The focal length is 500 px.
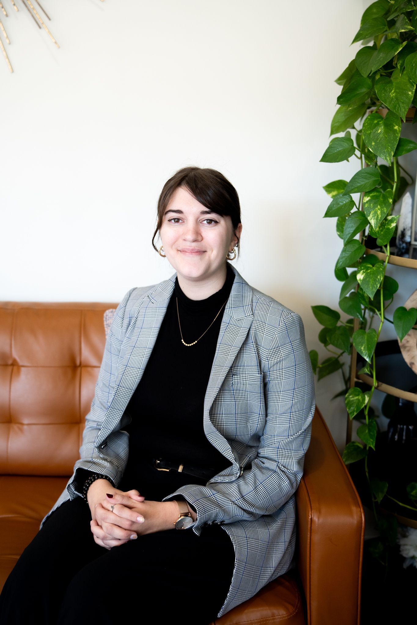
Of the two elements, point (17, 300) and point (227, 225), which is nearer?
point (227, 225)

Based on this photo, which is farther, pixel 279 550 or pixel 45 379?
pixel 45 379

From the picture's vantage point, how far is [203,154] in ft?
5.90

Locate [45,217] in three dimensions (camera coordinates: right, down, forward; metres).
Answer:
(-0.60, -0.35, 1.85)

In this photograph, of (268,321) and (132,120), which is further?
(132,120)

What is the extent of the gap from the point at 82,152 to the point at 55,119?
0.46 feet

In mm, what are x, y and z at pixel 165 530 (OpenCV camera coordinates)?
(-98, 500, 1139)

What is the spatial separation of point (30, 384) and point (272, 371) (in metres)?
0.84

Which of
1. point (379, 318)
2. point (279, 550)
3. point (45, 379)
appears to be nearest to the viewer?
point (279, 550)

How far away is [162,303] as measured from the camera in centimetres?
142

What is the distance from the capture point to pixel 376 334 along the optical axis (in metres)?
1.47

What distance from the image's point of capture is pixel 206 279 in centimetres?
136

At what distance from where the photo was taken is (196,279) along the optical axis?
4.41ft

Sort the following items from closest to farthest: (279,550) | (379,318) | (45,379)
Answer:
1. (279,550)
2. (45,379)
3. (379,318)

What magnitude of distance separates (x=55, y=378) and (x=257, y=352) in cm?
74

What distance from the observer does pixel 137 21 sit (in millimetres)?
1717

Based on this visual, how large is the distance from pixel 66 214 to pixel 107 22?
2.21ft

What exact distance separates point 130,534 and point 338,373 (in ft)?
3.77

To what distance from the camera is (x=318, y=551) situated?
109cm

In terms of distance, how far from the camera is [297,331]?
4.25ft

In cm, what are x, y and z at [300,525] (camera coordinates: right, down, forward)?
(22, 52, 120)

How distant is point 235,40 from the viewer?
173cm

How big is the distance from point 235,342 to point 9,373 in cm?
83
